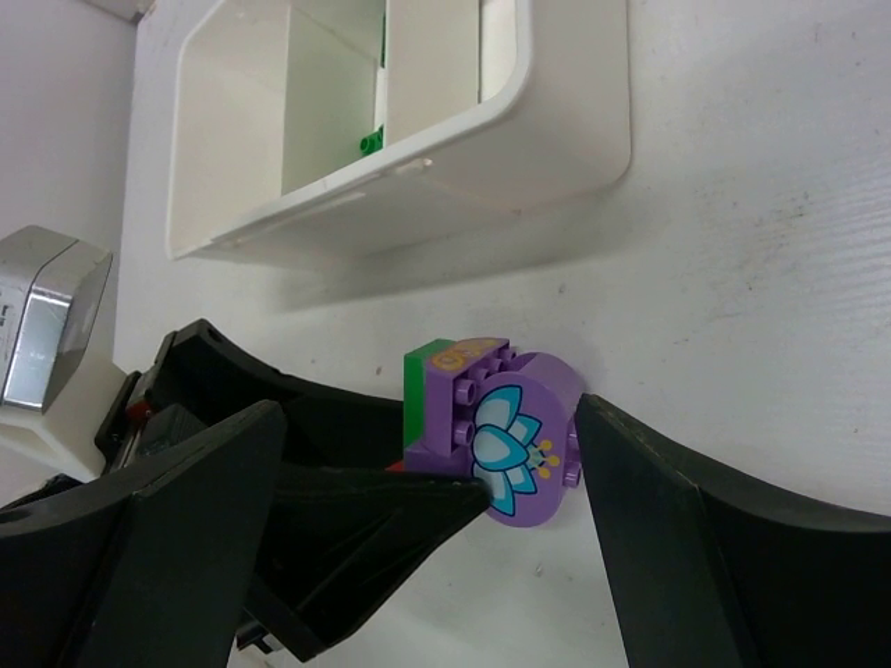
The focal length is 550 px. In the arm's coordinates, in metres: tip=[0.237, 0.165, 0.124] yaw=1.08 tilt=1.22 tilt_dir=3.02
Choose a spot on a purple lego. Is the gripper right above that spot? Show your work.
Purple lego: at (499, 409)
Spot straight below the gripper: (615, 419)
Gap right in the image ≈ -0.027 m
Gap up in the image ≈ 0.004 m
Image right, in the arm's axes = (cos(yaw), sin(yaw)) = (cos(1.08), sin(1.08)) = (0.471, 0.882)
Image up, in the arm's axes = (-sin(yaw), cos(yaw)) = (-0.882, 0.471)
Move = gap right × image right + gap up × image up = -0.027 × (0.471, 0.882) + 0.004 × (-0.882, 0.471) = (-0.016, -0.022) m
Goal = tip + move = (0.237, 0.165) + (-0.016, -0.022) = (0.221, 0.143) m
Distance to move = √((-0.016)² + (-0.022)²) = 0.027 m
Lined up (within 0.02 m)? 0.027 ≥ 0.02, so no
